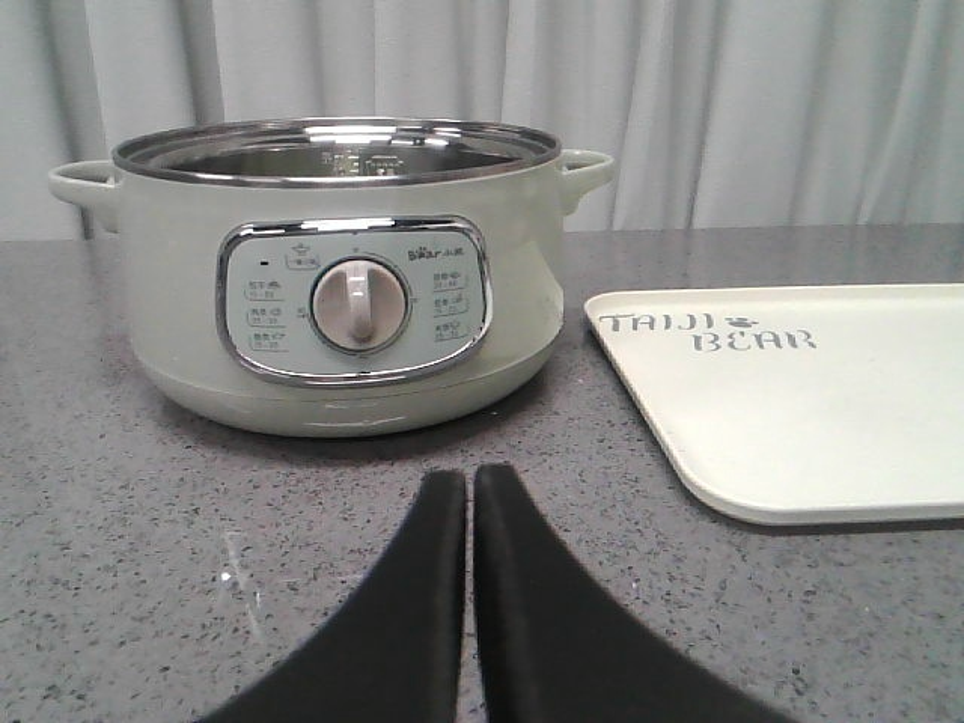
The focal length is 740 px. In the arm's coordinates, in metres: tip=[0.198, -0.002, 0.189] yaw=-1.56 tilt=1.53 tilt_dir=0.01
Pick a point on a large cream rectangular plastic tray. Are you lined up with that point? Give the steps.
Large cream rectangular plastic tray: pixel (808, 402)
Where the gripper would land if it went straight down: below the image
Offset right in the image ≈ 0.191 m
Offset up in the image ≈ 0.252 m
Image right, in the arm's axes = (cos(yaw), sin(yaw)) = (cos(-1.56), sin(-1.56)) = (0.011, -1.000)
Image up, in the arm's axes = (-sin(yaw), cos(yaw)) = (1.000, 0.011)
Move = offset right × image right + offset up × image up = 0.191 × (0.011, -1.000) + 0.252 × (1.000, 0.011) = (0.254, -0.188) m
New position = tip + move = (0.198, -0.002) + (0.254, -0.188) = (0.452, -0.190) m
Length of the move = √(0.254² + (-0.188)²) = 0.316 m
Lined up (within 0.02 m)? 0.316 ≥ 0.02, so no
